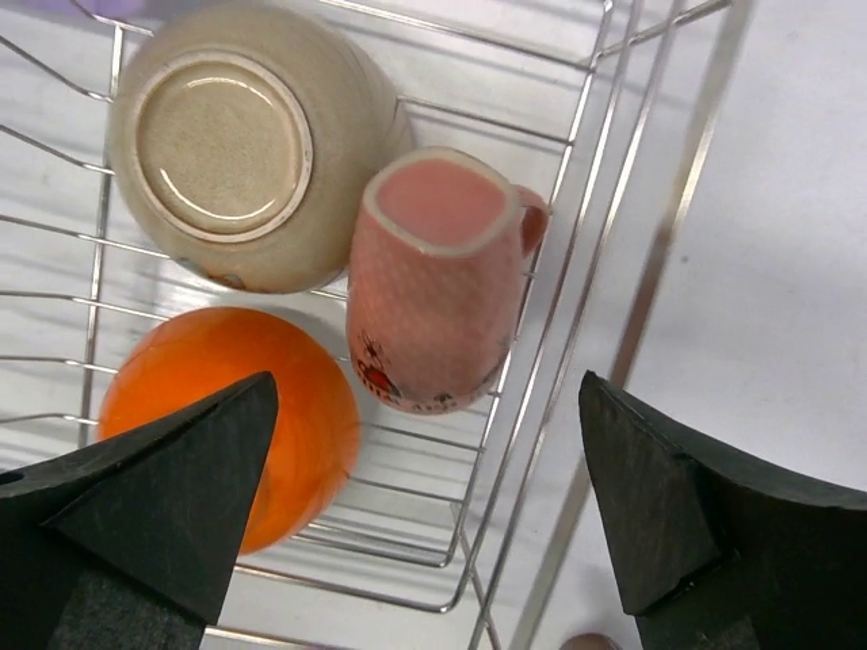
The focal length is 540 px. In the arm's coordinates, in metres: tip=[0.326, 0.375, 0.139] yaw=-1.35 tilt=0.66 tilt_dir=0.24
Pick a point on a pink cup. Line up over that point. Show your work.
Pink cup: pixel (434, 278)
Where the gripper would land: (431, 357)
Offset right in the picture ~ 0.002 m
Offset up in the picture ~ 0.028 m
Picture right, in the arm's axes = (cos(yaw), sin(yaw)) = (cos(-1.35), sin(-1.35)) = (0.219, -0.976)
Picture up, in the arm's axes = (-sin(yaw), cos(yaw)) = (0.976, 0.219)
Move = offset right * picture right + offset up * picture up = 0.002 * (0.219, -0.976) + 0.028 * (0.976, 0.219) = (0.028, 0.004) m
Goal = tip + move = (0.326, 0.375) + (0.028, 0.004) = (0.354, 0.379) m
Distance to move = sqrt(0.028**2 + 0.004**2) = 0.028 m
Lined up to begin with (within 0.02 m)? 0.028 >= 0.02, so no
